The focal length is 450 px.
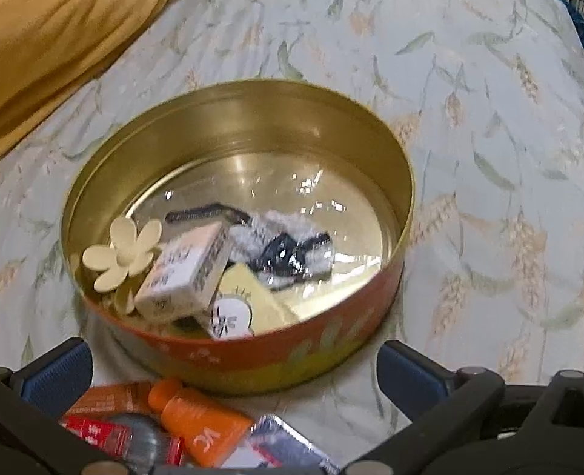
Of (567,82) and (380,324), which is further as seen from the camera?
(567,82)

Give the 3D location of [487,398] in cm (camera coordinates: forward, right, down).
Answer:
(7.5, 3.9, 3.1)

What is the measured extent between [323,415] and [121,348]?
163 mm

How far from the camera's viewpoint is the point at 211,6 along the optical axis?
669mm

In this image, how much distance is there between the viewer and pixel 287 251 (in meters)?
0.343

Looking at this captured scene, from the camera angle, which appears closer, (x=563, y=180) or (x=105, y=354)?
(x=105, y=354)

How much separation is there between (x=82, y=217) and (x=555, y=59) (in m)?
0.637

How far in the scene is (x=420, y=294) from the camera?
322 millimetres

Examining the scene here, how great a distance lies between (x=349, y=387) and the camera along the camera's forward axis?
0.931 feet

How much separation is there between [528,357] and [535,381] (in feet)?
0.063

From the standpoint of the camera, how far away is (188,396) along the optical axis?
273mm

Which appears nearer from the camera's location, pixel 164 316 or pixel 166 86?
pixel 164 316

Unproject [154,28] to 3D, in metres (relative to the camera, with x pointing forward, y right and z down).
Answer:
(0.635, -0.220, -0.348)

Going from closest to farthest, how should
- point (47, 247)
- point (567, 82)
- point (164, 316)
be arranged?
point (164, 316), point (47, 247), point (567, 82)

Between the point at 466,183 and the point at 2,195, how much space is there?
0.501 metres

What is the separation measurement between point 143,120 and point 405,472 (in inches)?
15.31

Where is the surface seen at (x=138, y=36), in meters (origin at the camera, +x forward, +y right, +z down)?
(0.616, -0.240, -0.325)

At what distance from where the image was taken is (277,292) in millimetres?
326

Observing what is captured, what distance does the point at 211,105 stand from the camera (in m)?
0.403

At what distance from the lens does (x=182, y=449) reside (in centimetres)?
25.1

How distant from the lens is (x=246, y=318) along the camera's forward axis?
289 mm

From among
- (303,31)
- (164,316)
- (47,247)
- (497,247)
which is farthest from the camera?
(303,31)

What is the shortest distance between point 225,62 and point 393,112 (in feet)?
0.803
